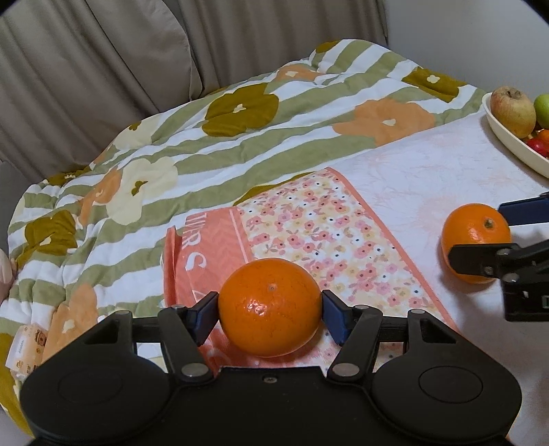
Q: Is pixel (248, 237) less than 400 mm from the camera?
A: yes
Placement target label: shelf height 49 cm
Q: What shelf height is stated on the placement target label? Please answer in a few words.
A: 49 cm
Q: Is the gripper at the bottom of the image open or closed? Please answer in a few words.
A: Open, around an object
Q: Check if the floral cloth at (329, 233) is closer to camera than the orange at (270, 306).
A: no
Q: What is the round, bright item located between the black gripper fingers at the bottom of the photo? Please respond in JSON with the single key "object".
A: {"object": "orange"}
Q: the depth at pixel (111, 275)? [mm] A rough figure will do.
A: approx. 530 mm
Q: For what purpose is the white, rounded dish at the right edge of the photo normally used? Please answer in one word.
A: Serving
